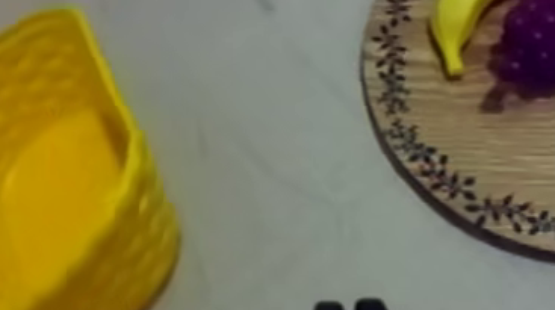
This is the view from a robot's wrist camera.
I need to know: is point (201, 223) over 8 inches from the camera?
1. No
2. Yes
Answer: 2. Yes
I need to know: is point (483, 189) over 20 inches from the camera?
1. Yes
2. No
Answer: 2. No
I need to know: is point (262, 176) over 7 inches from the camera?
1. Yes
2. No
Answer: 1. Yes
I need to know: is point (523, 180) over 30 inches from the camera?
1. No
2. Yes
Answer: 1. No
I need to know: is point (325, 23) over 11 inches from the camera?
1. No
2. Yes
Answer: 2. Yes
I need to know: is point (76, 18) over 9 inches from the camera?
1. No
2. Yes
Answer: 2. Yes
